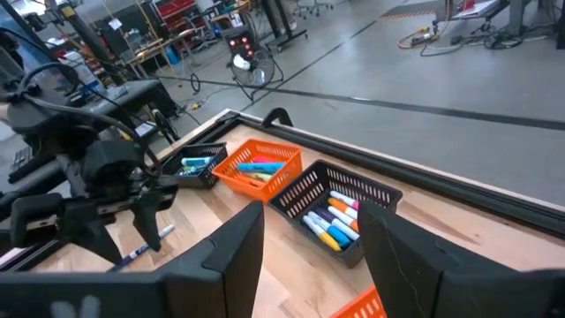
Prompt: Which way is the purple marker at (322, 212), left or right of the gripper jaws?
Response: The purple marker at (322, 212)? right.

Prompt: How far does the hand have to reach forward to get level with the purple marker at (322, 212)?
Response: Looks like 275 mm.

